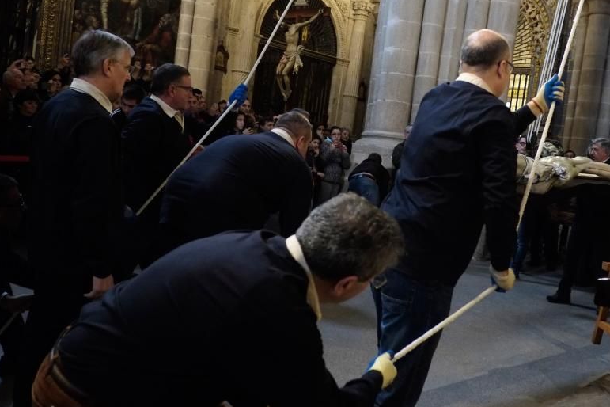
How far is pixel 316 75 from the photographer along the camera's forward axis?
16.5 metres

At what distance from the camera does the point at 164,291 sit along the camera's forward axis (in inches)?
57.1

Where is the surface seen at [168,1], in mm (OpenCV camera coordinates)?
(-2832, -4177, 12690)

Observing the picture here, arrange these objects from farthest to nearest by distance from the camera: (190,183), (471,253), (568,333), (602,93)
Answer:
(602,93) → (568,333) → (190,183) → (471,253)

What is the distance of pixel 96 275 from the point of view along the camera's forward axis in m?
2.49

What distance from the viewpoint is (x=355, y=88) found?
16788 mm

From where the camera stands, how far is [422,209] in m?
2.29

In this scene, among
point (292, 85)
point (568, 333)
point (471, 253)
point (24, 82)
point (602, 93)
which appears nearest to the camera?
point (471, 253)

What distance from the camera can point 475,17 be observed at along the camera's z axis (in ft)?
23.7

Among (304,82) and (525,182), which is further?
(304,82)

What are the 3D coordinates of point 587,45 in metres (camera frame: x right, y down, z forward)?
(5.93, -3.32, 12.41)

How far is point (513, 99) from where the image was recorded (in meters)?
15.5

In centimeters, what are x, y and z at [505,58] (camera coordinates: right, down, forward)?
(80, -57, 236)

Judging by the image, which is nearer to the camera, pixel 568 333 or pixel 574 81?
pixel 568 333

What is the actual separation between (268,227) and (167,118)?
4532mm

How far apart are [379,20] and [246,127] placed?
2.40 m

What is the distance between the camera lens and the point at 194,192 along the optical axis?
9.20 ft

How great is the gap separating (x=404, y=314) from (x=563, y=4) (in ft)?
14.3

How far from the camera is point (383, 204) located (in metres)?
2.59

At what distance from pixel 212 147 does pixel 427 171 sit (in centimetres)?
106

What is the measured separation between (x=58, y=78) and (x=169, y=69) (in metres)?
5.00

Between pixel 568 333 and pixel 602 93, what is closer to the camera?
pixel 568 333

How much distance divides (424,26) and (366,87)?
9963 mm
